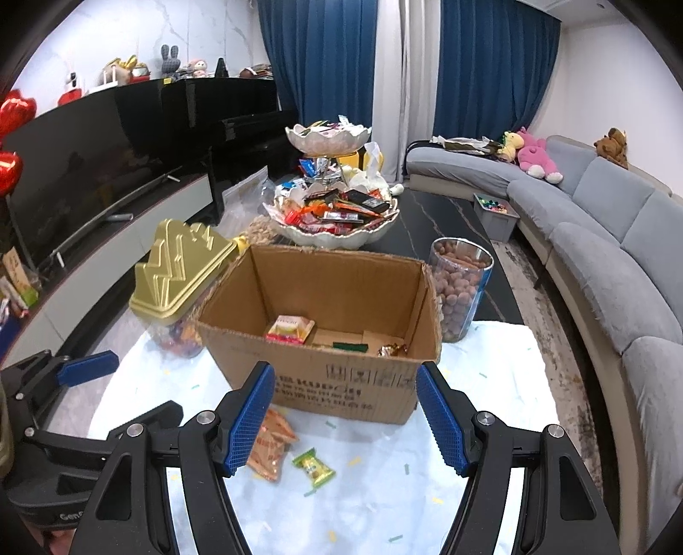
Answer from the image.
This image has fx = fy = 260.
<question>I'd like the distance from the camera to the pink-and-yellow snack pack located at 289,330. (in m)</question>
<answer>Around 0.369 m.</answer>
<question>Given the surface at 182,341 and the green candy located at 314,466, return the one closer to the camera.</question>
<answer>The green candy located at 314,466.</answer>
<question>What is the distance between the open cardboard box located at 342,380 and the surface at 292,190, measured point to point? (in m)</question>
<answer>Around 0.521 m.</answer>
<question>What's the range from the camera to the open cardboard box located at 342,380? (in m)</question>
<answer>Around 0.235 m.</answer>
